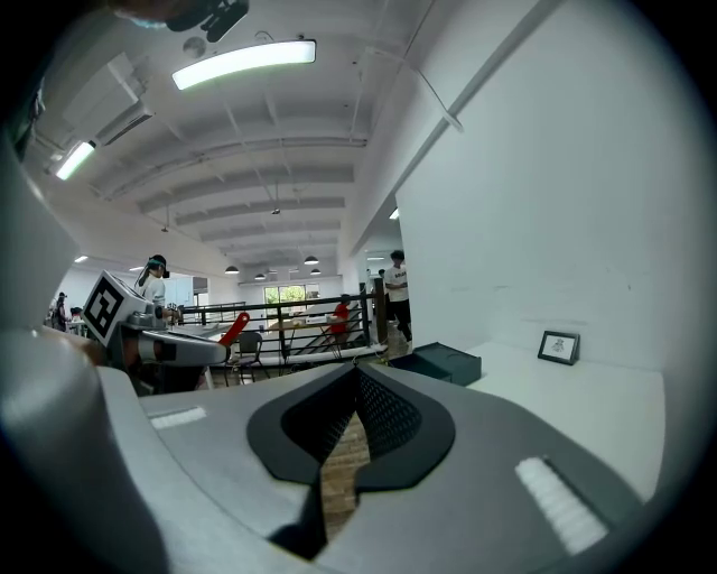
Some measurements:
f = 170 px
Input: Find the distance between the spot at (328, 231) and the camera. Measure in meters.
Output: 5.520
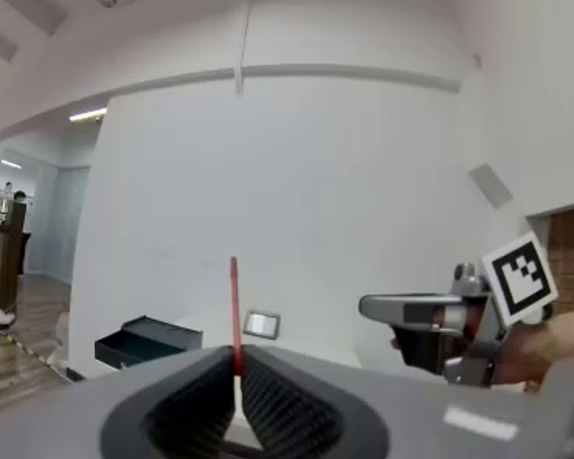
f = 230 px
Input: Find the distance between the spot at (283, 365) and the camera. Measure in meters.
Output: 0.090
